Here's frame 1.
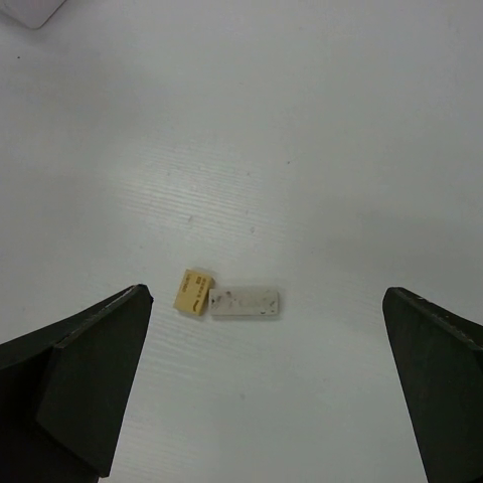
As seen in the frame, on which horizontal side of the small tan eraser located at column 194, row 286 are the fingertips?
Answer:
right
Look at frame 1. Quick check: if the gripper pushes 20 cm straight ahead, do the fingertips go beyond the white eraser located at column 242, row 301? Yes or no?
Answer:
Yes
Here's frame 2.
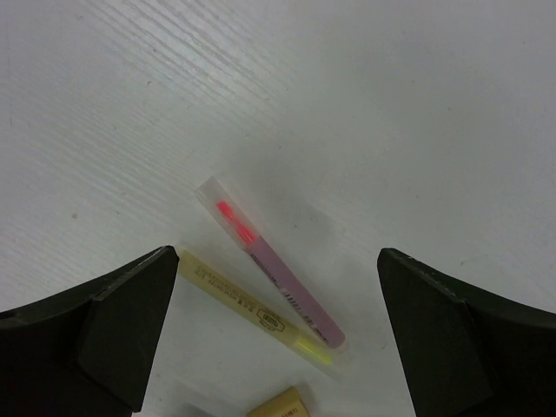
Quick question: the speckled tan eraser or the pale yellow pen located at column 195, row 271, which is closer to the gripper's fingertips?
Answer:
pale yellow pen
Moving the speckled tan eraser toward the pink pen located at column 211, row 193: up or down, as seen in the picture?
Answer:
up
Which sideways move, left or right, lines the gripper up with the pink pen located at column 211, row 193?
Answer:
left
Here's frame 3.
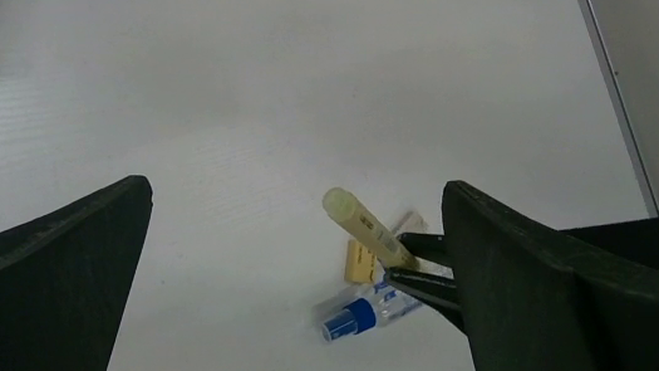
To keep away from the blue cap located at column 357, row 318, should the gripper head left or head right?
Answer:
left
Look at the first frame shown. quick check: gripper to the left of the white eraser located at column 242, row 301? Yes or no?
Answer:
No
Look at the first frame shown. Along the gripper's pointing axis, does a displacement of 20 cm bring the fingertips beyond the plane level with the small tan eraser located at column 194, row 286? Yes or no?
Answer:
Yes
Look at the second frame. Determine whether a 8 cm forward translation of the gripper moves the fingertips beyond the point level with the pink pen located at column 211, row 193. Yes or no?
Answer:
Yes
